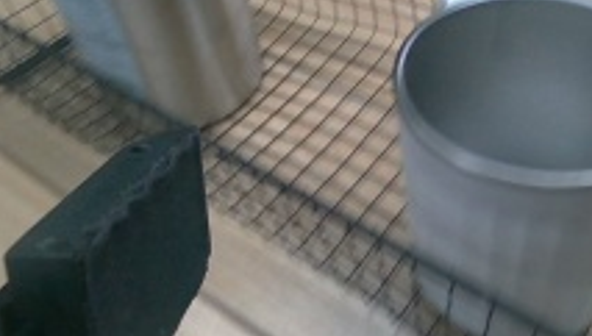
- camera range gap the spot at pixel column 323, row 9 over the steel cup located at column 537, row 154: 15 centimetres.
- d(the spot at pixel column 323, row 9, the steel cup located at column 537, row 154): 19 centimetres.
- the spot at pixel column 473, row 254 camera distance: 18 centimetres.
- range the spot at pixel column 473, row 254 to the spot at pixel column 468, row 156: 4 centimetres.
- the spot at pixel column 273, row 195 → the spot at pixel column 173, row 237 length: 20 centimetres.
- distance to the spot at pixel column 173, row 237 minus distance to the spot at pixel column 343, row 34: -27 centimetres.
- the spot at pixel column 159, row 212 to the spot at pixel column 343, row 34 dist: 29 centimetres.
